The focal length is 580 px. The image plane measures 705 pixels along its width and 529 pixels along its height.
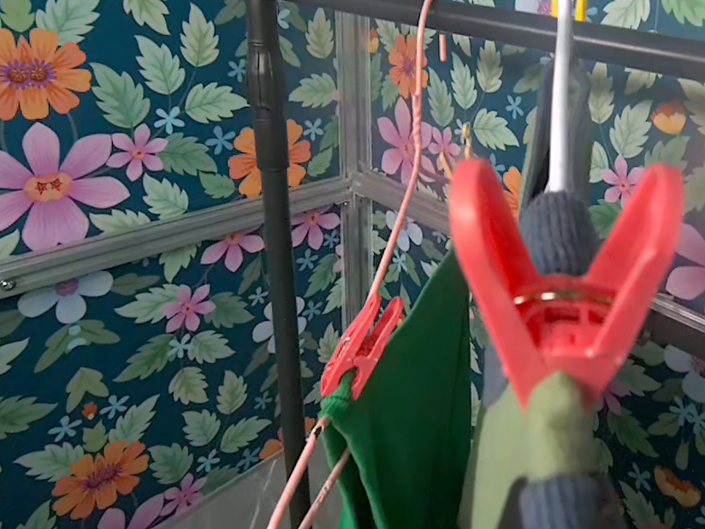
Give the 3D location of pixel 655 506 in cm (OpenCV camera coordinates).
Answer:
(37.8, 28.9, 69.0)

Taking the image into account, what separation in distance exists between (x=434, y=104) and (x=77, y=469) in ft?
2.105

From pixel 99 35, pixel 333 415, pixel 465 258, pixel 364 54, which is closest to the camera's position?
pixel 465 258

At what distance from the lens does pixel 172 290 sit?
91.4 cm

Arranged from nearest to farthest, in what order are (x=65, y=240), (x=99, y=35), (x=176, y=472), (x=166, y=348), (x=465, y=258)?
(x=465, y=258), (x=99, y=35), (x=65, y=240), (x=166, y=348), (x=176, y=472)

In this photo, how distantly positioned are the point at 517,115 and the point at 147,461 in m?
0.706

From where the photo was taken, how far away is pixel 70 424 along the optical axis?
2.995 feet

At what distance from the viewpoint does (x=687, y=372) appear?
1.954 ft

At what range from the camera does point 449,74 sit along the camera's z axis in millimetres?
747

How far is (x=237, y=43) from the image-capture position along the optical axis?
0.813 metres

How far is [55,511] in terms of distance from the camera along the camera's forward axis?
3.106 ft

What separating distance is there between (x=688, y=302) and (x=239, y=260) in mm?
648

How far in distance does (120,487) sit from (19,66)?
1.810 feet

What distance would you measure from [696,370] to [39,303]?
760 mm

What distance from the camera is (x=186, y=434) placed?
102.1 cm

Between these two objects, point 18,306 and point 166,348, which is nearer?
point 18,306

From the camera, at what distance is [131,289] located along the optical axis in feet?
2.891

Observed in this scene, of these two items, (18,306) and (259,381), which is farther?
(259,381)

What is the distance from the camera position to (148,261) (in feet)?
2.888

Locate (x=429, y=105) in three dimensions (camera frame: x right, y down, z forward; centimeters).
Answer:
(10.7, -20.7, 79.7)

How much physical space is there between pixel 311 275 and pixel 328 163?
18.1 centimetres

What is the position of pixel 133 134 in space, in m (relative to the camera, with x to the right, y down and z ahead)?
(-0.245, -0.151, 0.794)

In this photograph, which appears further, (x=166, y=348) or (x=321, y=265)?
(x=321, y=265)
